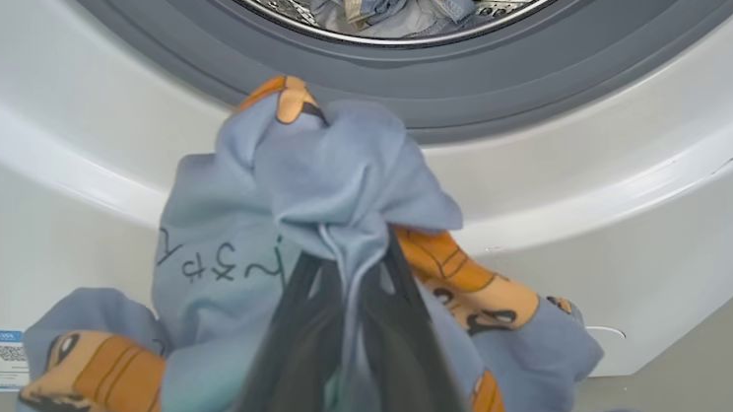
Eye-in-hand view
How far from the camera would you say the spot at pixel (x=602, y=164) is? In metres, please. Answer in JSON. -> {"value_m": 0.269}
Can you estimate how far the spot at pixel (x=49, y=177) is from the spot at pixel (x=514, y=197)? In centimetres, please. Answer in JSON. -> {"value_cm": 24.0}
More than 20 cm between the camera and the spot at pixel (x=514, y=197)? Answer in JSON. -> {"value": true}
